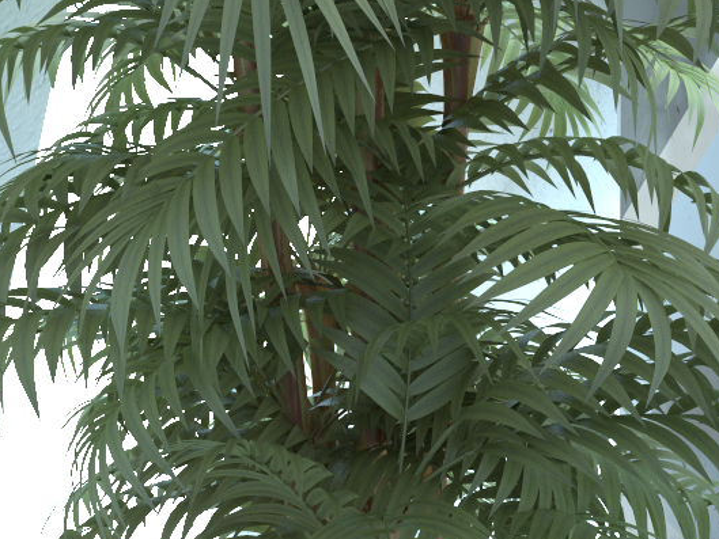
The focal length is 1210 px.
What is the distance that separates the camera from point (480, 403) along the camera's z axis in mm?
915

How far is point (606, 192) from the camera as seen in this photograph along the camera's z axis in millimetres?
2448

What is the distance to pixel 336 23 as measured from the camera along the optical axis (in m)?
0.61

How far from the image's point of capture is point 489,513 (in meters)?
0.93

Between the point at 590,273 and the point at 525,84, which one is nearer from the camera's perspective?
the point at 590,273

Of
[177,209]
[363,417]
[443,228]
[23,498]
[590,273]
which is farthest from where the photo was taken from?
[23,498]

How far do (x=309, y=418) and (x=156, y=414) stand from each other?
0.72 feet

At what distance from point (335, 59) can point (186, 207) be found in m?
0.20

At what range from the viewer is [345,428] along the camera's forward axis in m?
1.04

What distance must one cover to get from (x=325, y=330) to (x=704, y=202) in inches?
12.0

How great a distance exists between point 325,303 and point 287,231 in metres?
0.18

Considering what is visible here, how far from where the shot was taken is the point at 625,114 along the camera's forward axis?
2.39 meters

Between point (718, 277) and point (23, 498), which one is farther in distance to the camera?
point (23, 498)

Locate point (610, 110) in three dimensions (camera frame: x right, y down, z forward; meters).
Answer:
(0.49, -0.32, 2.42)

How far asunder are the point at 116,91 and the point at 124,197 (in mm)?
437

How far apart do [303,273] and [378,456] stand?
0.18 metres

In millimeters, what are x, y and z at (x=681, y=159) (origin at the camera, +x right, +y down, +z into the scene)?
(594, -205, 2284)

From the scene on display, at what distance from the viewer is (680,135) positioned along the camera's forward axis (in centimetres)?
228

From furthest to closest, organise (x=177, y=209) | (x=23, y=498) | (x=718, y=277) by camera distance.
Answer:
1. (x=23, y=498)
2. (x=718, y=277)
3. (x=177, y=209)

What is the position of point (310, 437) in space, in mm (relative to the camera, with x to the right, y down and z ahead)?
(-44, 148, 1070)

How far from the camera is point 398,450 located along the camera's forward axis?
103cm

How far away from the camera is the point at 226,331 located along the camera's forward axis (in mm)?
932

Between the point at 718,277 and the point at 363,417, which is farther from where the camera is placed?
the point at 363,417
